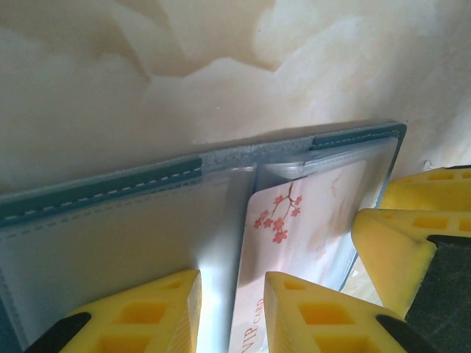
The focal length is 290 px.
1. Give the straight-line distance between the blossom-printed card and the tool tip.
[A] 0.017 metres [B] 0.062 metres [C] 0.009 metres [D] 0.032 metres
[D]
